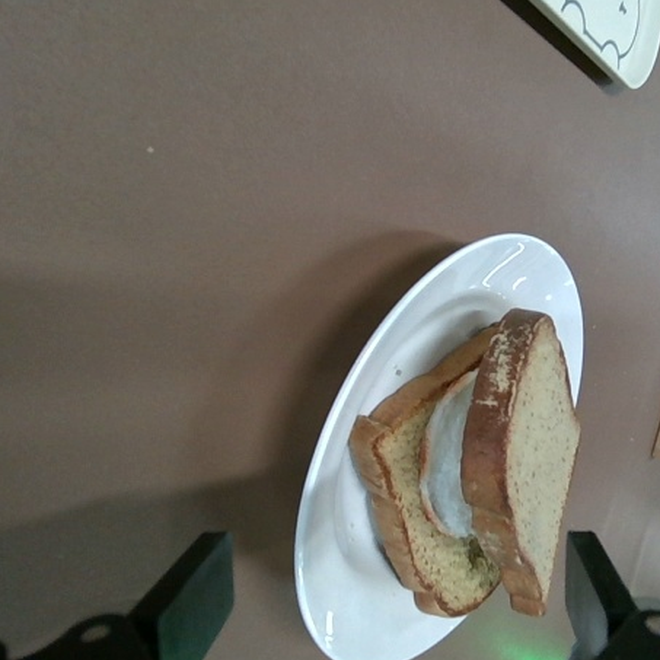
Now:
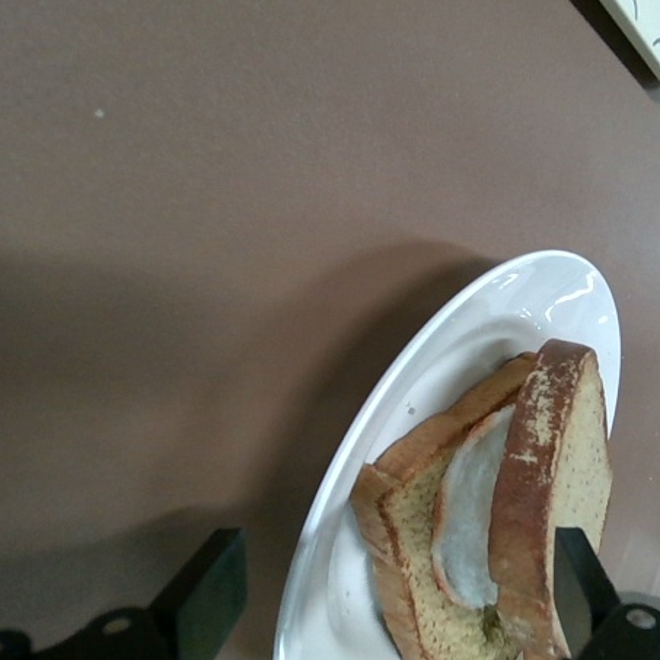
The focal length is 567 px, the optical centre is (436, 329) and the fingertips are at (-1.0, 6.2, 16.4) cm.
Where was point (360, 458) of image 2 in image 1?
[354, 410]
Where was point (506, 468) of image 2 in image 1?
[473, 411]
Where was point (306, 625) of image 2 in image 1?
[320, 552]
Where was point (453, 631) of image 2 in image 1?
[442, 557]
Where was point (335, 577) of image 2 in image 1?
[340, 512]
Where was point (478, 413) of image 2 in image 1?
[455, 372]
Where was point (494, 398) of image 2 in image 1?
[469, 360]
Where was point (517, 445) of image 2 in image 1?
[482, 392]
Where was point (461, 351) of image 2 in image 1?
[438, 322]
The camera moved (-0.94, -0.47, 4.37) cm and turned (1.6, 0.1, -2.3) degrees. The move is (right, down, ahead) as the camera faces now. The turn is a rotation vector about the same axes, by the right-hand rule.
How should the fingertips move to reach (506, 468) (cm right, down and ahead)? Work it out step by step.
In image 1: (473, 411)
Lens distortion: small
With the camera's turn undone = (473, 411) rotated by (-1.6, -0.1, 2.3) degrees = (469, 429)
Disparity in y = 429 − 468 = -39 px
Pixels from centre = 429 − 329 = 100 px
Depth = (focal length × move down − pixels from centre × move ahead) ÷ disparity = (567 × (-0.47) − 100 × 4.37) ÷ (-39) = (-266.49 − 437) ÷ (-39) = -703.49 ÷ (-39) = 18.0 cm
Right of the camera = (x − centre x) × depth ÷ focal length = (506 − 436) × 18.0 ÷ 567 = 2.2 cm
Down from the camera = (y − centre y) × depth ÷ focal length = (468 − 329) × 18.0 ÷ 567 = 4.4 cm
Offset = (right, down, depth) − fingertips = (2.2, 4.4, 18.0) − (-1.0, 6.2, 16.4) = (3.2, -1.8, 1.6) cm
Is that point where the fingertips would close? no
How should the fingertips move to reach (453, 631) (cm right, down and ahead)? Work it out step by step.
In image 1: (442, 557)
Lens distortion: small
With the camera's turn undone = (442, 557) rotated by (-1.6, -0.1, 2.3) degrees = (431, 576)
Disparity in y = 576 − 631 = -55 px
Pixels from centre = 576 − 329 = 247 px
Depth = (focal length × move down − pixels from centre × move ahead) ÷ disparity = (567 × (-0.47) − 247 × 4.37) ÷ (-55) = (-266.49 − 1079.39) ÷ (-55) = -1345.88 ÷ (-55) = 24.5 cm
Right of the camera ≈ 0.8 cm
Down from the camera ≈ 13.2 cm
Offset = (right, down, depth) − fingertips = (0.8, 13.2, 24.5) − (-1.0, 6.2, 16.4) = (1.8, 7.0, 8.1) cm
Is that point where the fingertips would close? no
